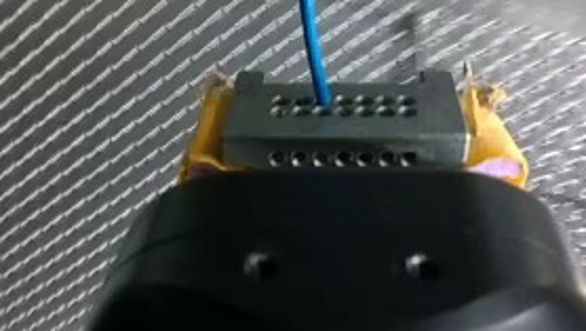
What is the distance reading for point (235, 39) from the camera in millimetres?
463

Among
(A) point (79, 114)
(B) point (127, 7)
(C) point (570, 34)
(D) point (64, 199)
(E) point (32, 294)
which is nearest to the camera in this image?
(C) point (570, 34)

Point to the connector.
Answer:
(342,123)

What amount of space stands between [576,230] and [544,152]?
77 millimetres

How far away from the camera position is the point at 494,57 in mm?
440

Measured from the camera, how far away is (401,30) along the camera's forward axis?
441 mm

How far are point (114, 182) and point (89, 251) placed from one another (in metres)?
0.081

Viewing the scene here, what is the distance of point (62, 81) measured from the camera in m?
0.501

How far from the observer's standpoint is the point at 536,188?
1.591ft

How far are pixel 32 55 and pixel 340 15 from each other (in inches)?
9.41

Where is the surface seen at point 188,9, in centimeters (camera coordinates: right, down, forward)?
(-7.5, -11.2, 45.8)

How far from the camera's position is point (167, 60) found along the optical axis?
0.478 meters

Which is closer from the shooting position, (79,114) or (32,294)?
(79,114)

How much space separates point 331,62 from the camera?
46.1 cm

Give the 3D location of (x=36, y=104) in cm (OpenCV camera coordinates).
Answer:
(-20.3, -4.9, 51.4)

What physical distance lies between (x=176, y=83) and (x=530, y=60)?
0.261 meters

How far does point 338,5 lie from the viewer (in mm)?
440

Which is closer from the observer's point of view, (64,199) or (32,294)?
(64,199)
